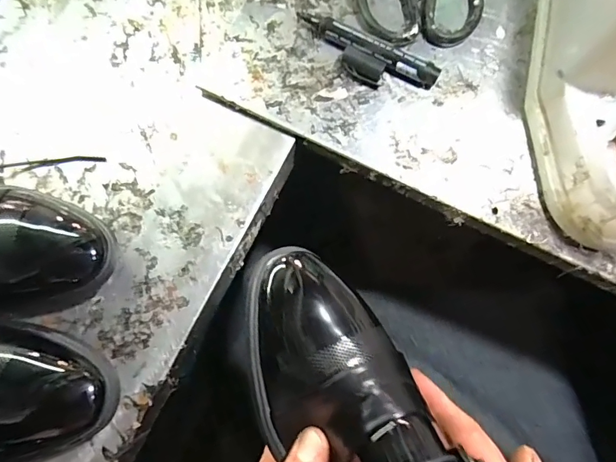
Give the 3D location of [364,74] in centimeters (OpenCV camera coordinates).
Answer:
(4.6, -12.9, 36.1)

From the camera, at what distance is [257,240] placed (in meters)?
0.56

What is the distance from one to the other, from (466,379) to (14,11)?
1.862 ft

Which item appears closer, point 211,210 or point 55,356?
point 55,356

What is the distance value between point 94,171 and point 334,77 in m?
0.21

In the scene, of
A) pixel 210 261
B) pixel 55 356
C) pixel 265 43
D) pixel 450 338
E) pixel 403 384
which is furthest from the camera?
pixel 450 338

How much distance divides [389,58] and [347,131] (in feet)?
0.22

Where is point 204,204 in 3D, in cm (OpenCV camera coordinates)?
(-8.3, -2.1, 34.6)

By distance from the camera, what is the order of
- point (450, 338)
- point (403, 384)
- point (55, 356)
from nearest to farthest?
point (403, 384) → point (55, 356) → point (450, 338)

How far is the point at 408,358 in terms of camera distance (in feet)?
1.53

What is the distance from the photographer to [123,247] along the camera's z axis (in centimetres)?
33.6

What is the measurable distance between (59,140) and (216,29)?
164 mm

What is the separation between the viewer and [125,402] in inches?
12.14

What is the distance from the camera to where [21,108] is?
371 mm

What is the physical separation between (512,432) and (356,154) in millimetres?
323

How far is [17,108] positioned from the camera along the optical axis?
370 mm

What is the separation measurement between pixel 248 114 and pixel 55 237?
174 millimetres

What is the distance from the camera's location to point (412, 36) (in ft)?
1.20

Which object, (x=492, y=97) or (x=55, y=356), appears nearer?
(x=55, y=356)

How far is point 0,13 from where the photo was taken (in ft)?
1.29

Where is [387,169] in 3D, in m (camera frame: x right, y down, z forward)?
(0.064, -0.049, 0.350)

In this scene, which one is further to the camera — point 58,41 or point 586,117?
point 58,41

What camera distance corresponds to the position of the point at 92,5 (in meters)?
0.39
